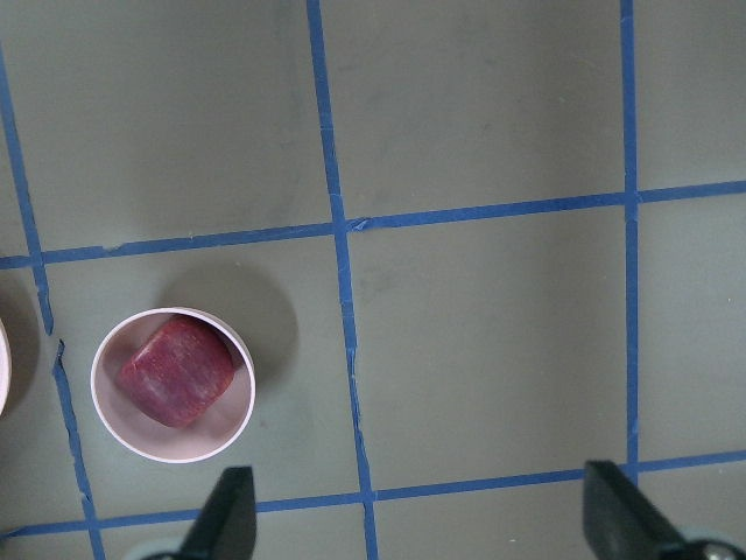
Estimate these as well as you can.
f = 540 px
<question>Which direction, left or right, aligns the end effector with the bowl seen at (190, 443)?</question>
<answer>left</answer>
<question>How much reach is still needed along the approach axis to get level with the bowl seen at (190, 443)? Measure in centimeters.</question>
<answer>about 24.4 cm</answer>
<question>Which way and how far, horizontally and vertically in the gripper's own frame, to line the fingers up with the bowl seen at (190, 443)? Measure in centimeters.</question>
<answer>15.6 cm left, 9.2 cm down</answer>
